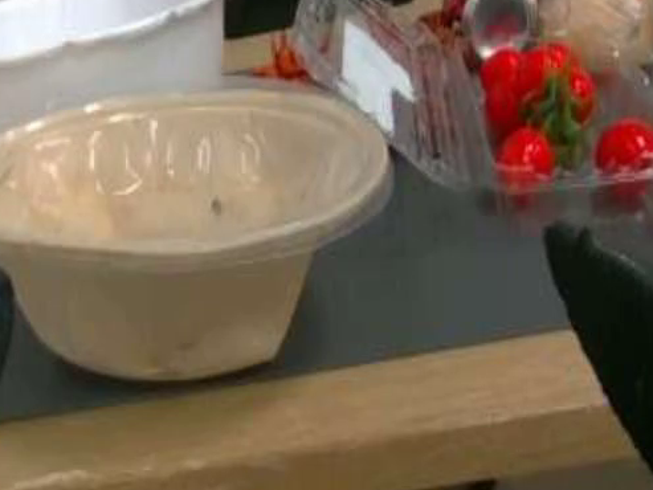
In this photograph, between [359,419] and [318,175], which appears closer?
[359,419]

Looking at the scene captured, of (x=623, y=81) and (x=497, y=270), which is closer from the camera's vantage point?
(x=497, y=270)

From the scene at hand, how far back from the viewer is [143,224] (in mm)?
305

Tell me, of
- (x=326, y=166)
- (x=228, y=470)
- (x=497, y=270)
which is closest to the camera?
(x=228, y=470)

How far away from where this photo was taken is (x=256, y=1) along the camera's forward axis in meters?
0.69

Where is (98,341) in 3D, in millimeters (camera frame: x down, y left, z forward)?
(27, 85, 232)

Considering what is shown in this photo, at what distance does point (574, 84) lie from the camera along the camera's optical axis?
0.38m

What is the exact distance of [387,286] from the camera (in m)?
0.29

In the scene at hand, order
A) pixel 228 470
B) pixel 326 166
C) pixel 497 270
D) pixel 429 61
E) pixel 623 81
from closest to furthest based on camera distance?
pixel 228 470 < pixel 326 166 < pixel 497 270 < pixel 623 81 < pixel 429 61

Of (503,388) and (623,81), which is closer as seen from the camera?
(503,388)

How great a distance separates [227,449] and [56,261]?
0.08 metres

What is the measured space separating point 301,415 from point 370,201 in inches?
2.52

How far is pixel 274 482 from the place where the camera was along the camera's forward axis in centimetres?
22.6

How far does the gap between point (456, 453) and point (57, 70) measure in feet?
0.79

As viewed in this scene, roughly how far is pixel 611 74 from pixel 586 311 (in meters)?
0.33

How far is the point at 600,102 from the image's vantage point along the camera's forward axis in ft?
1.32

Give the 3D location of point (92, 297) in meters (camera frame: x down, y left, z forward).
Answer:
(0.014, 0.082, 0.217)

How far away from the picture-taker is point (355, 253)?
319 millimetres

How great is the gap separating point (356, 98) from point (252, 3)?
40.4cm

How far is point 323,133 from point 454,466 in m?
0.11

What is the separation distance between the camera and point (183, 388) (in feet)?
0.82

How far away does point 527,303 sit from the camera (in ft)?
0.91

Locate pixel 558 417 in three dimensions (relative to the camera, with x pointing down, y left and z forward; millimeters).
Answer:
(43, -76, 232)
